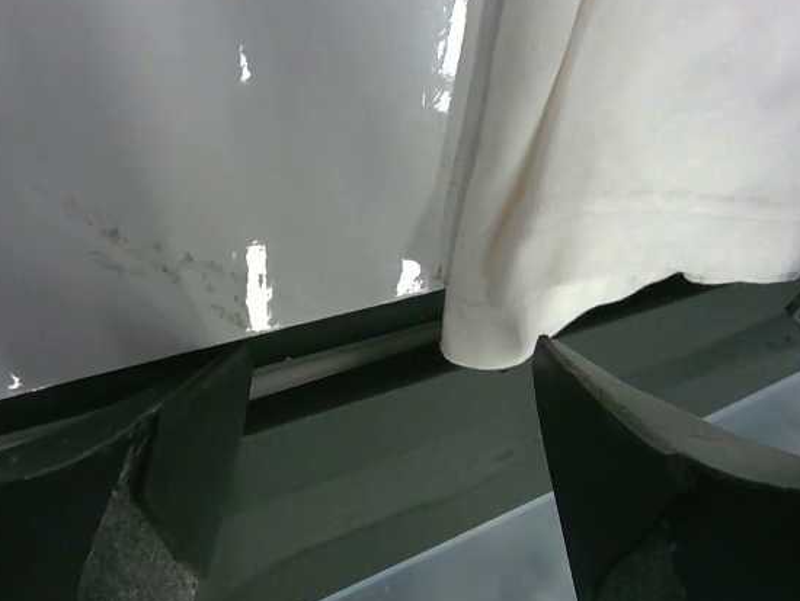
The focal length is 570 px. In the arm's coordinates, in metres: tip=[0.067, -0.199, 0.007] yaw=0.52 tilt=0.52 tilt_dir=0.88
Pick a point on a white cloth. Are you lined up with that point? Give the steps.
White cloth: pixel (665, 137)
Where the gripper would land: (375, 340)
Gap right in the picture ≈ 0.082 m
Gap up in the picture ≈ 0.044 m
Picture right, in the arm's axes = (cos(yaw), sin(yaw)) = (cos(0.52), sin(0.52)) = (0.868, 0.497)
Picture up, in the arm's axes = (-sin(yaw), cos(yaw)) = (-0.497, 0.868)
Move = gap right · picture right + gap up · picture up = 0.082 · (0.868, 0.497) + 0.044 · (-0.497, 0.868) = (0.049, 0.079) m
New position = tip + move = (0.067, -0.199) + (0.049, 0.079) = (0.116, -0.120) m
Length of the move = √(0.049² + 0.079²) = 0.093 m
Lined up (within 0.02 m)? 0.093 ≥ 0.02, so no
